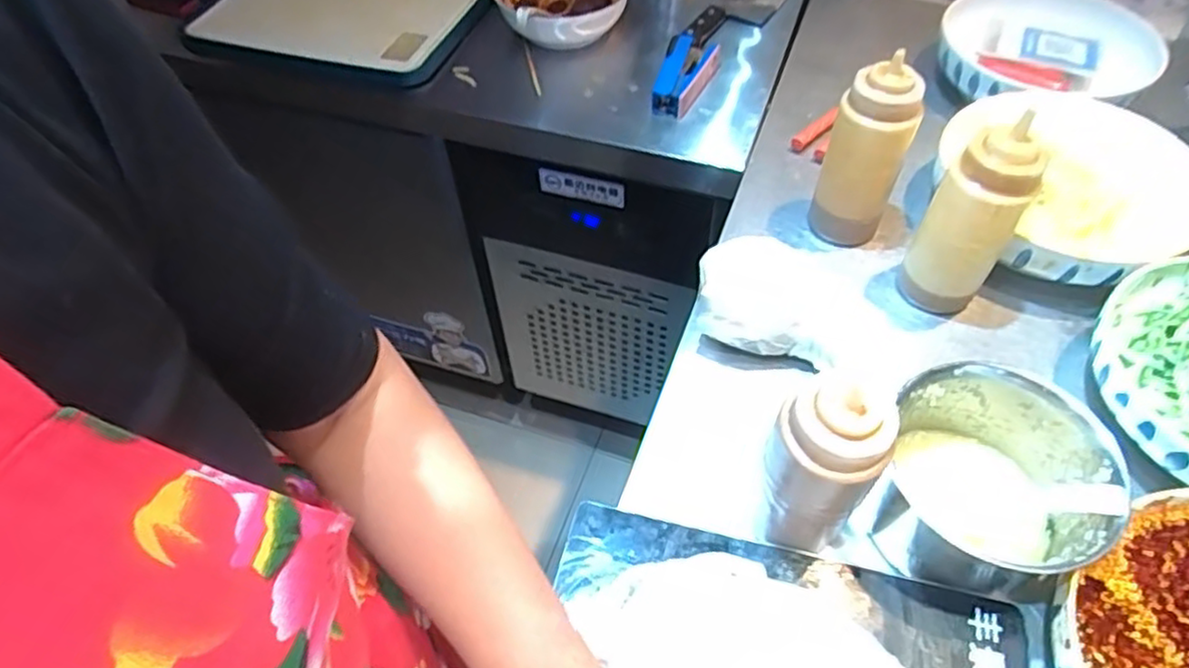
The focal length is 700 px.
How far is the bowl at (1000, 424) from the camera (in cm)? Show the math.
Opposite edges: (877, 509), (1129, 509)
Actual span ≈ 17.4 cm
Apparent span = 1129 − 877 = 252 px
Depth = focal length × actual span / apparent span = 700 × 17.4 / 252 = 48.3 cm
